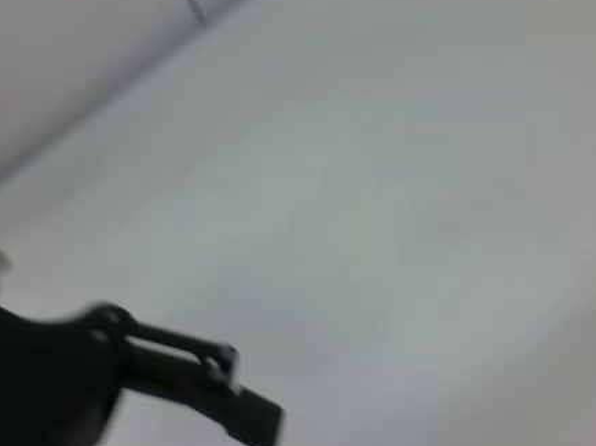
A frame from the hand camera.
Along the optical axis, pixel [281, 113] is offset behind pixel [581, 154] by 115 mm.
The photo places pixel [343, 229] at a depth of 472 mm.
The actual distance between pixel [281, 113] and pixel [296, 358] is close to 194 mm.
From the lens, pixel [581, 62] is about 490 mm away.
Pixel [296, 358] appears at a camera distance of 426 mm.
Going straight from pixel [515, 52] to pixel [205, 233] covers 217 mm.
distance from pixel [581, 62] to pixel [581, 154] is roughly 75 mm
From where the picture was taken, pixel [205, 233] is about 513 mm away.
